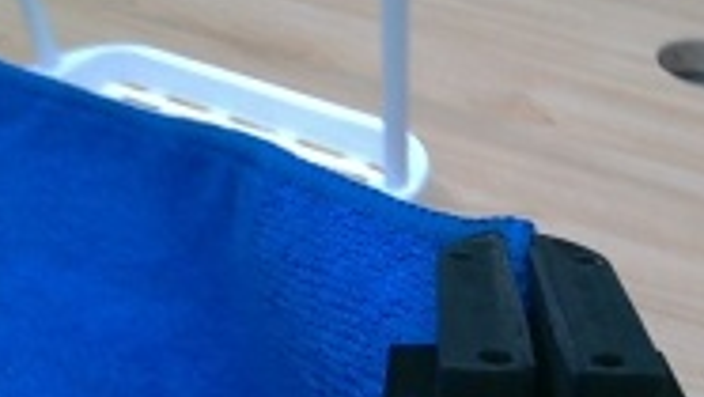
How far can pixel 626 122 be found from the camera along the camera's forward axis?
0.337m

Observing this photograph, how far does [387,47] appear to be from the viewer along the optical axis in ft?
0.773

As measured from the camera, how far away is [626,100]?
0.352 m

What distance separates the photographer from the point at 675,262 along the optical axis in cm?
26.6

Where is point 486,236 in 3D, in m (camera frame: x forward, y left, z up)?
(0.120, -0.020, -0.006)

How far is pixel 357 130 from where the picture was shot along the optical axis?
297mm

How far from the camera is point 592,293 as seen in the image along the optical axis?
9.1 centimetres

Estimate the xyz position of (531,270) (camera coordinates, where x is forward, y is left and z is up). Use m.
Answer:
(0.105, -0.023, -0.009)

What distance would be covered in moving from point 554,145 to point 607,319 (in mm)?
251

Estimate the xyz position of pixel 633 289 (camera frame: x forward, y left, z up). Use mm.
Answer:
(256, -91, -29)

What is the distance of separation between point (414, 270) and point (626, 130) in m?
0.228

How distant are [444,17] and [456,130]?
0.353ft

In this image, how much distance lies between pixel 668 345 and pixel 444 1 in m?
0.257

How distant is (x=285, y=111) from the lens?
0.314m

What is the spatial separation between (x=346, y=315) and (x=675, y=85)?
0.903ft

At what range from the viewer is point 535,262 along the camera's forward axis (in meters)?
0.105

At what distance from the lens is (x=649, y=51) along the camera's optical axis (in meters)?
0.390
